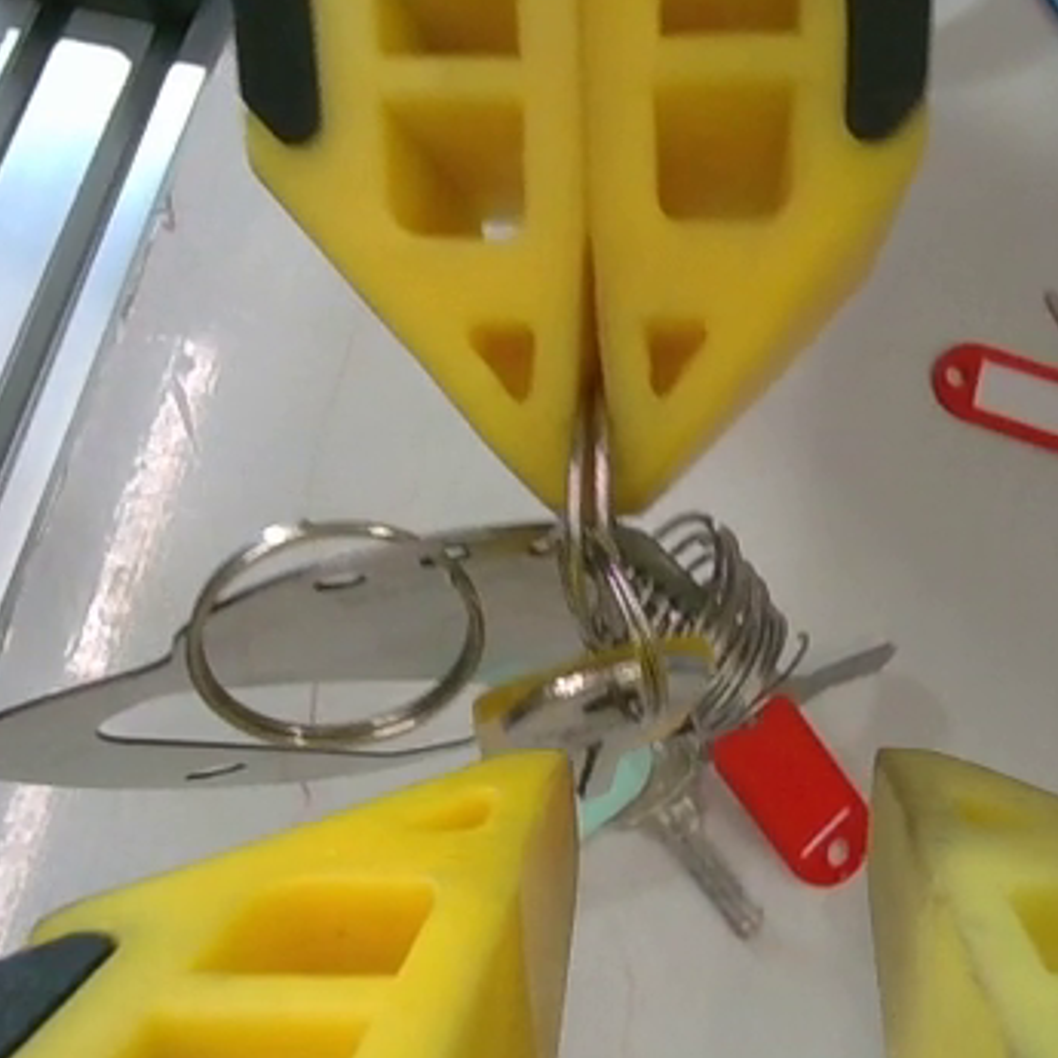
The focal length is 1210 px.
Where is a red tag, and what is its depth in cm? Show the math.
Location: (798, 795)
Endpoints: (759, 824), (839, 767)
Size in pixels = √((839 − 759)² + (824 − 767)²) = 98 px
True size ≈ 2.1 cm
Distance from the camera = focal length × true size / size in pixels = 1210 × 2.1 / 98 = 25.9 cm
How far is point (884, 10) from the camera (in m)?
0.087
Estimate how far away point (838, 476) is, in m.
0.302
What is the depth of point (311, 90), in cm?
8.8
